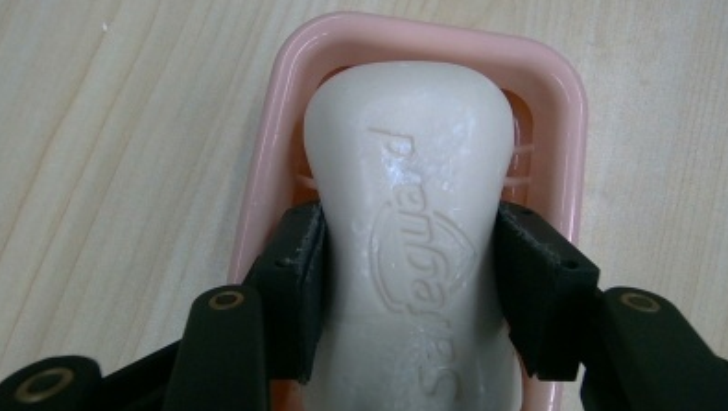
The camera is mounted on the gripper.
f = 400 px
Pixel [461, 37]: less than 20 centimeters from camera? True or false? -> True
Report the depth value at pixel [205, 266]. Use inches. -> The estimated depth of pixel [205, 266] from the camera is 5.2 inches.
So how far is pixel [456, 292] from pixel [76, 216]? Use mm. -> Taking depth into account, pixel [456, 292] and pixel [76, 216] are 130 millimeters apart.
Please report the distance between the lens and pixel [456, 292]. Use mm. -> Measured from the camera, pixel [456, 292] is 73 millimeters away.
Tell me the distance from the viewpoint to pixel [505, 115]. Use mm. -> The estimated depth of pixel [505, 115] from the camera is 82 millimeters.
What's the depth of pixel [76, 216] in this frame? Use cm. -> The distance between the lens and pixel [76, 216] is 13.6 centimeters.
